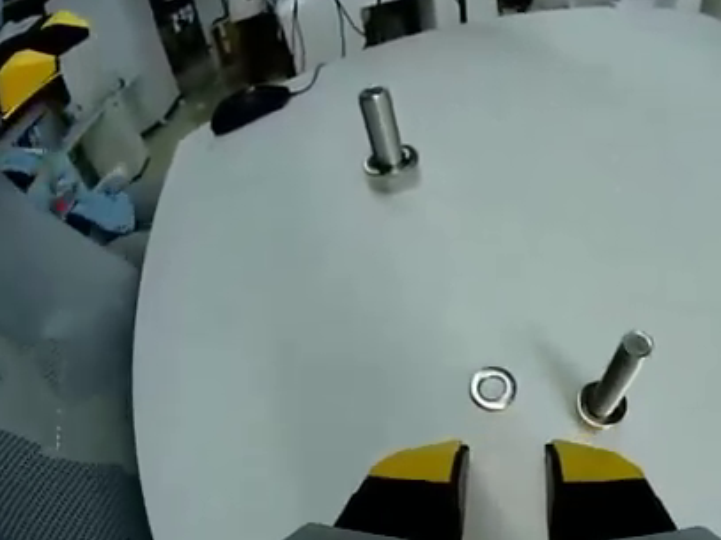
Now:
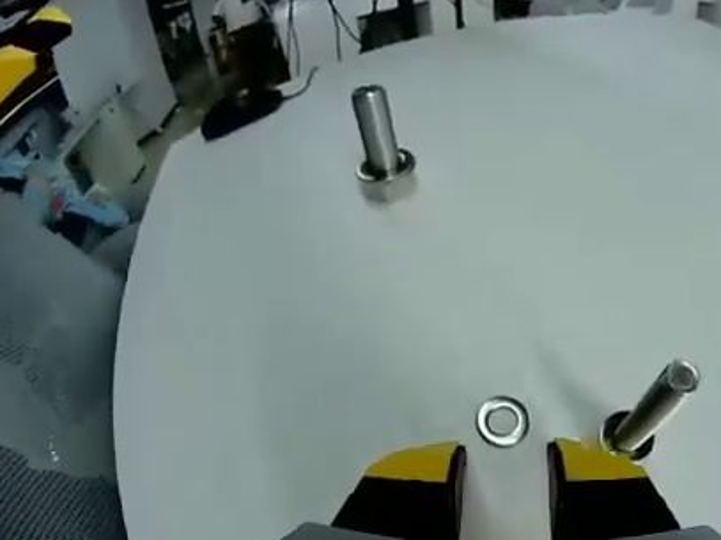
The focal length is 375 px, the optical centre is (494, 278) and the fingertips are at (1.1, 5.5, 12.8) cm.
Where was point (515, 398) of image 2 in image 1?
[505, 369]
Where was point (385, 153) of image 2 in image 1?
[390, 149]
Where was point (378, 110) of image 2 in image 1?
[383, 110]
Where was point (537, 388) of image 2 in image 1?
[527, 364]
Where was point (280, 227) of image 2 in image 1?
[292, 219]
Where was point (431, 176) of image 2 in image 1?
[434, 168]
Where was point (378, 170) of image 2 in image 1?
[383, 165]
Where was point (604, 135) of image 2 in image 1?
[600, 132]
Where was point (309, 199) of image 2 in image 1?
[318, 192]
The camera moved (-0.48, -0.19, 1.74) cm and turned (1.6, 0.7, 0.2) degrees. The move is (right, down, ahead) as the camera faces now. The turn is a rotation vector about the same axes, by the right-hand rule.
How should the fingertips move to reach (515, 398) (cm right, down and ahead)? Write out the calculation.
In image 1: (505, 369)
Lens distortion: too large to triangulate
Depth ≈ 13.4 cm
Right of the camera ≈ 0.7 cm
Down from the camera ≈ 4.5 cm
From the fingertips = (right, down, depth) − fingertips = (0.7, 4.5, 13.4) − (1.1, 5.5, 12.8) = (-0.4, -1.0, 0.6) cm
If I closed now, would that point be between the fingertips? maybe
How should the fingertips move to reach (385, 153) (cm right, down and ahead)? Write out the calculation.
In image 1: (390, 149)
Lens distortion: small
Corrected for the turn = (390, 149) rotated by (-1.6, -0.7, -0.2) degrees = (386, 161)
Disparity in y = 161 − 153 = 8 px, too small to triangulate
Depth ≈ 19.7 cm
Right of the camera ≈ -6.2 cm
Down from the camera ≈ -7.1 cm
From the fingertips = (right, down, depth) − fingertips = (-6.2, -7.1, 19.7) − (1.1, 5.5, 12.8) = (-7.3, -12.6, 6.9) cm
If I closed now, would that point be between the fingertips? no
